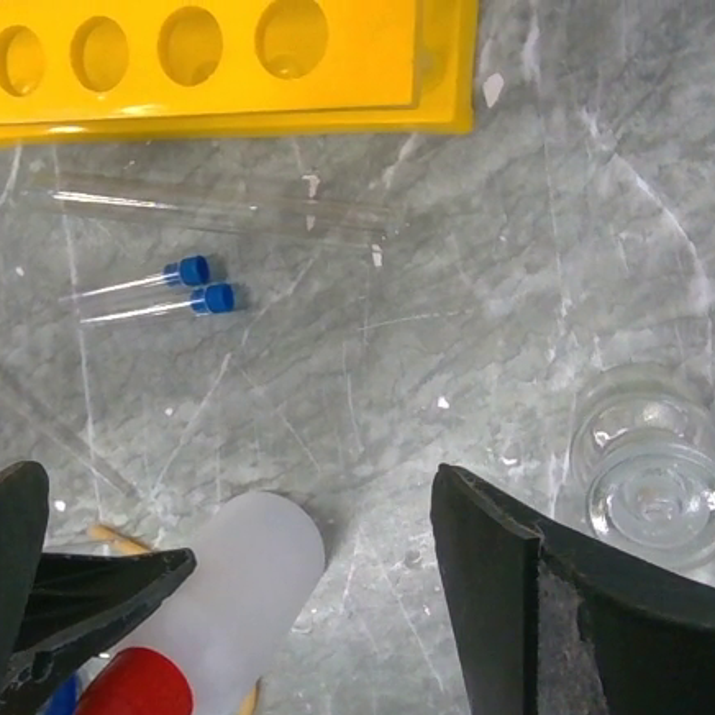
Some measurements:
In this photo, with respect to the blue-capped thin tubes at [168, 277], does the yellow holed rack at [369, 41] appear left or right?
A. right
B. left
A

does moving the yellow holed rack at [369, 41] to the blue-capped thin tubes at [168, 277] mean bringing it closer to the camera or farther from the camera?
A. closer
B. farther
B

To put the blue-capped thin tubes at [168, 277] at the yellow holed rack at [369, 41], which way in the frame must it move? Pick up or down.
A. up
B. down
A

